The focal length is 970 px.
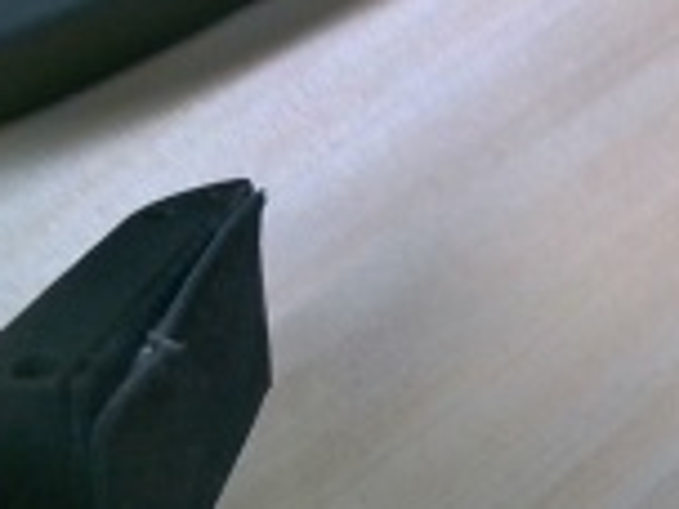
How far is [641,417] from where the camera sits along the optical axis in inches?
5.70

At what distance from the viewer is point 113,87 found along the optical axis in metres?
0.147

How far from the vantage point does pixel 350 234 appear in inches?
5.74

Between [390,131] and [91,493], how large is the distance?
89 mm

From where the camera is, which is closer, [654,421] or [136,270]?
[136,270]

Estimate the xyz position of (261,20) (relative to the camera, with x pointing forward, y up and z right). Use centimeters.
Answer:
(14.9, 3.5, -1.1)

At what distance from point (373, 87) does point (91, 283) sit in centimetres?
7.7

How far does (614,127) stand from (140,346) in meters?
0.098

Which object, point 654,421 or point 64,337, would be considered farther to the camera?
point 654,421

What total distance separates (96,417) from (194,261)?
0.062 feet

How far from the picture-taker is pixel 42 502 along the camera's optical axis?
7.0 centimetres

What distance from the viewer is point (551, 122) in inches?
5.88

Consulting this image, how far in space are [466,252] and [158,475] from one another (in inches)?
3.07

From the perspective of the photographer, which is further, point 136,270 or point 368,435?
point 368,435

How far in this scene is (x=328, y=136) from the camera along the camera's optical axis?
14.7 cm

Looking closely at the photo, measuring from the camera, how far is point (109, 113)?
0.480 ft

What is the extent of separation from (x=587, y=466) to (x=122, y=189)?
0.257ft

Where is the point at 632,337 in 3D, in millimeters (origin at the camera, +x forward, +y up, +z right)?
(146, -13, 45)

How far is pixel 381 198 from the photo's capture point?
14.7 cm

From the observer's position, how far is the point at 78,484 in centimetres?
6.9

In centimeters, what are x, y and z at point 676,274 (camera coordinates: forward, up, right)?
(14.7, -0.3, 5.3)
